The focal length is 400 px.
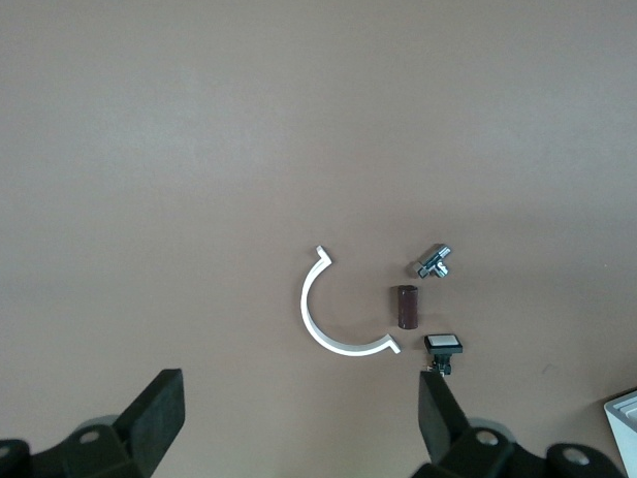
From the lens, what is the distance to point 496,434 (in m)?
0.108

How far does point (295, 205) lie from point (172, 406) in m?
0.457

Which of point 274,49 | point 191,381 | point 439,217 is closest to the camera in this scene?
point 274,49

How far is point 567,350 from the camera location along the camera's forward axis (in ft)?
2.034

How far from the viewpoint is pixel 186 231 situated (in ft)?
1.950

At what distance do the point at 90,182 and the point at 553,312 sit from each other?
0.724 m

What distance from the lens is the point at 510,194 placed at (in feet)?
1.904

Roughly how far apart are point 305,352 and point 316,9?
0.496m

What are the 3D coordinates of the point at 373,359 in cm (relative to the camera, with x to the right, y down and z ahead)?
(8.6, 19.0, 62.5)

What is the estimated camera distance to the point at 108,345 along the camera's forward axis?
2.051ft

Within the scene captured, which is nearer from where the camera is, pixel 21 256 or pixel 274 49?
pixel 274 49

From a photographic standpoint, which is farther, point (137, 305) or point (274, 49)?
point (137, 305)

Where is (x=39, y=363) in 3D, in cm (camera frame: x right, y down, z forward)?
(-43.8, 19.6, 63.1)

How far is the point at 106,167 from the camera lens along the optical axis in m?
0.580

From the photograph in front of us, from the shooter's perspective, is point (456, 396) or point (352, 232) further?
point (456, 396)

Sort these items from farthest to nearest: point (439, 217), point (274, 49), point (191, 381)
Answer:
point (191, 381)
point (439, 217)
point (274, 49)

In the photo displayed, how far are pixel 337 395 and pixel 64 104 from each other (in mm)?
589

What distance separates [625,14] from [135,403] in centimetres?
72.6

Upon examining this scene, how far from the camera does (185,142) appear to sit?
1.880ft

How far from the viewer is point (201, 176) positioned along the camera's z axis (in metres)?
0.581

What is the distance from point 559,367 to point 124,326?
0.688 meters

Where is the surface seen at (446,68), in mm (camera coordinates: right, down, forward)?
(178, -237, 552)

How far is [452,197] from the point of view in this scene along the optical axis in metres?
0.582
